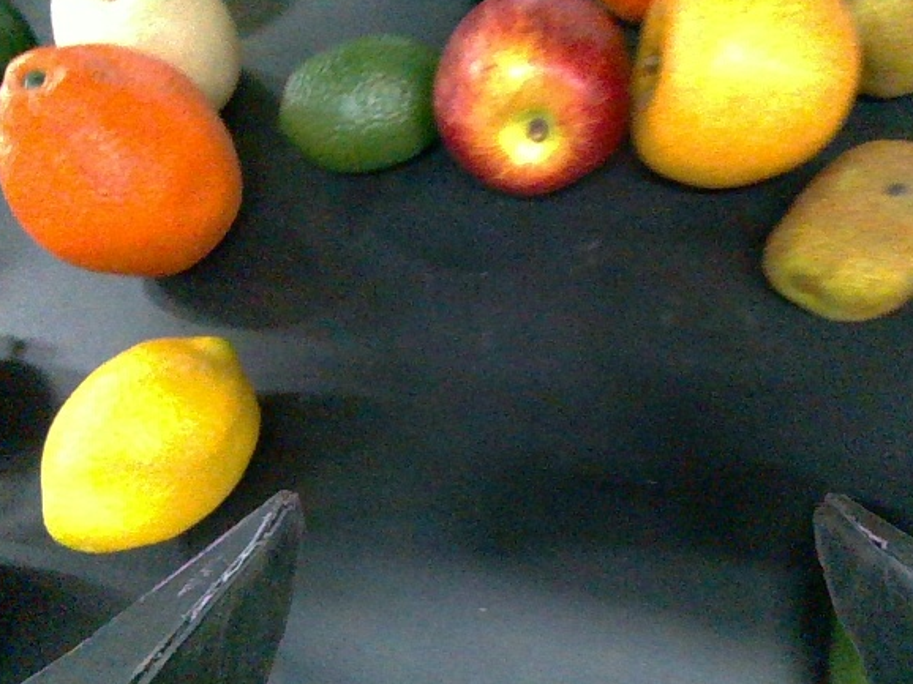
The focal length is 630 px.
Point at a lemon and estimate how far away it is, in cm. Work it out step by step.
Location: (149, 444)
Opposite edges: (145, 342), (155, 544)
Apparent span = sqrt((155 - 145)^2 + (544 - 342)^2) = 202 px
Actual span ≈ 7.2 cm
Depth = focal length * actual span / apparent span = 630 * 7.2 / 202 = 22.5 cm
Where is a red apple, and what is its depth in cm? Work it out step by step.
Location: (534, 86)
Opposite edges: (433, 93), (627, 93)
Apparent span = 627 - 433 = 194 px
Actual span ≈ 7.6 cm
Depth = focal length * actual span / apparent span = 630 * 7.6 / 194 = 24.7 cm
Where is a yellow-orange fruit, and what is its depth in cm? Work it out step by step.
Location: (741, 75)
Opposite edges: (634, 89), (856, 89)
Apparent span = 856 - 634 = 222 px
Actual span ≈ 7.8 cm
Depth = focal length * actual span / apparent span = 630 * 7.8 / 222 = 22.1 cm
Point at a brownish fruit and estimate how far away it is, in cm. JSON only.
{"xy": [875, 226], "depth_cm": 20.6}
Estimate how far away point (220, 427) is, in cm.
22.3
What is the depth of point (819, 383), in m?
0.228
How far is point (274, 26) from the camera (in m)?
0.349
